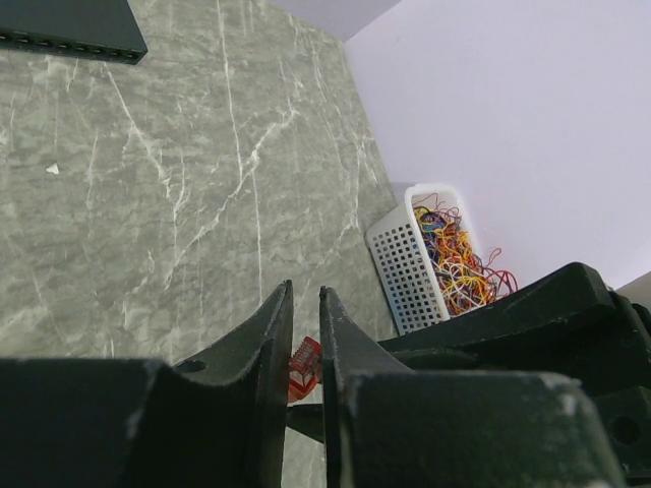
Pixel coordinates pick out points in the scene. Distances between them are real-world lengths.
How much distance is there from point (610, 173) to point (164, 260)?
2.188 ft

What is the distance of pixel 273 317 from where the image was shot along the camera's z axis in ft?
0.350

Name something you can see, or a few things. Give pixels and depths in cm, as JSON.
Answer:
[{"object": "red plug", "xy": [303, 369], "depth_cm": 14.3}]

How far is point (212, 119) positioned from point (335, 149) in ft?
0.825

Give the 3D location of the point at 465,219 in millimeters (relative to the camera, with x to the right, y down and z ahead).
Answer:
(269, -52, 757)

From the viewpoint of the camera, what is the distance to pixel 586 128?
24.85 inches

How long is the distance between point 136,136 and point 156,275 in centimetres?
13.4

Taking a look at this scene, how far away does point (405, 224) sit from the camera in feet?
1.885

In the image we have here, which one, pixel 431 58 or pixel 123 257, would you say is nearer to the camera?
pixel 123 257

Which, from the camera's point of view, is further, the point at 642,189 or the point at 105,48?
the point at 642,189

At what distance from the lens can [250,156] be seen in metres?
0.489

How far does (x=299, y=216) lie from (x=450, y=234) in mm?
280

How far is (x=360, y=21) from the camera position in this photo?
785 millimetres

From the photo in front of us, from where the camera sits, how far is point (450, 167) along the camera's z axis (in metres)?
0.758

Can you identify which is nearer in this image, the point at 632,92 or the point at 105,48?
the point at 105,48

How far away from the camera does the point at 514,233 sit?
2.351 ft

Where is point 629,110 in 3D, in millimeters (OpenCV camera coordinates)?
(463, -207, 598)

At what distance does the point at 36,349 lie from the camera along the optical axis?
0.865ft
